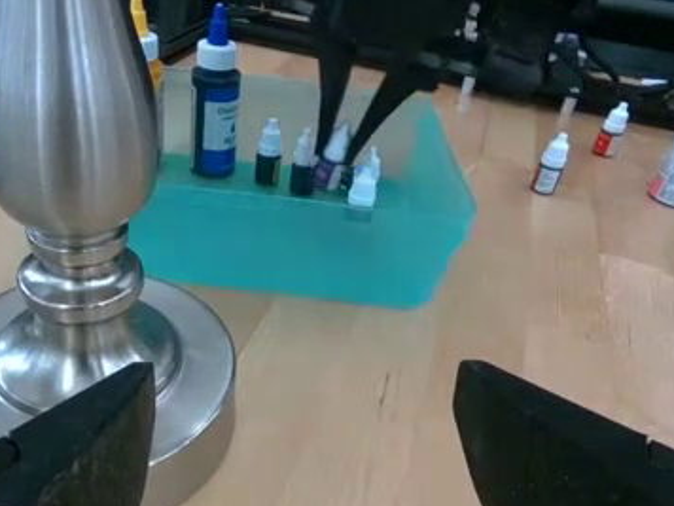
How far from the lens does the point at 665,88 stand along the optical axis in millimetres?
720

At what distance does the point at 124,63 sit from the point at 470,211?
0.203 m

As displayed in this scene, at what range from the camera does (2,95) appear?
166 mm

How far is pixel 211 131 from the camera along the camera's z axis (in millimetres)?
438

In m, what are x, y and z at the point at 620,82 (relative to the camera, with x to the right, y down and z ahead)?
(0.312, -0.189, 0.741)

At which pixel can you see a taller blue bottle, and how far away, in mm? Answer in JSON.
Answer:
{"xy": [218, 107], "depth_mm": 428}

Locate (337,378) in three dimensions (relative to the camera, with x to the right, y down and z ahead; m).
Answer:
(0.000, 0.064, 0.312)

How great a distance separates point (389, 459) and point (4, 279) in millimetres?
233

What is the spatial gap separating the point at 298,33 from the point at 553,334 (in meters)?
0.556

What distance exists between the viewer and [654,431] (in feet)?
1.054

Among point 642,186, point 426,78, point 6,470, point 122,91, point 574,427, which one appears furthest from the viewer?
point 642,186

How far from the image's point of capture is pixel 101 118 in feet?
0.572

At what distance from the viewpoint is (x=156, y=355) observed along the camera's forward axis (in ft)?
0.785

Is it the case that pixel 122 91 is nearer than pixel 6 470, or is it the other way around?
pixel 6 470

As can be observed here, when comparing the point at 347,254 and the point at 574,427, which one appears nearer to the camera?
the point at 574,427

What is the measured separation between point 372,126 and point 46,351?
0.244 metres

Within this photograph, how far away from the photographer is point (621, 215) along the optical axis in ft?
1.707

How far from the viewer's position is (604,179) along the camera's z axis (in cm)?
57.3
